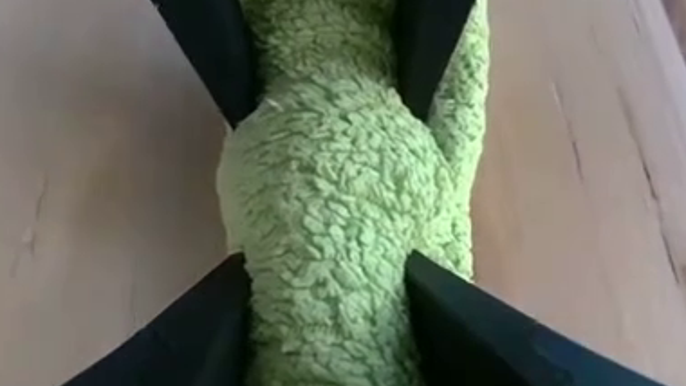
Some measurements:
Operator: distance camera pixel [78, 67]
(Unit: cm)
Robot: 16.2
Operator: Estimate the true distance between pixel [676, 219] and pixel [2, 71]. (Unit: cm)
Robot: 19.1
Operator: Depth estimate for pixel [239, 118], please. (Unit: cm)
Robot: 10.6
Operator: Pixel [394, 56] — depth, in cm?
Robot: 11.0
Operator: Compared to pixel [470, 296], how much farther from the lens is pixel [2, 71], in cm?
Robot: 7.2
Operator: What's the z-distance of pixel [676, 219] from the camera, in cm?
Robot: 16.5
